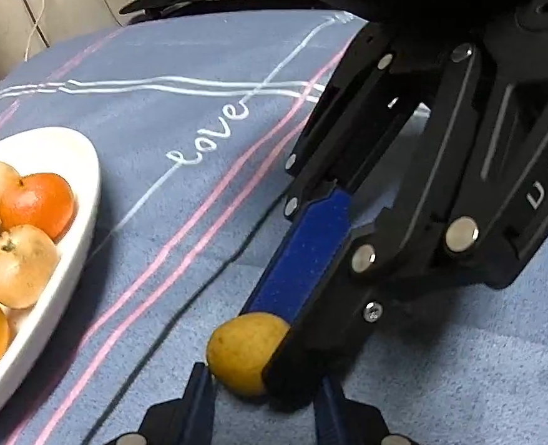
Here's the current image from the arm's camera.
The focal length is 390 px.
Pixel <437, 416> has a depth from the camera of 4.2 in.
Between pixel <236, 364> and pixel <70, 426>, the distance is 3.1 in.
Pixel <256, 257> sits 6.6 in from the camera.
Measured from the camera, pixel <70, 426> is 4.6 in away.
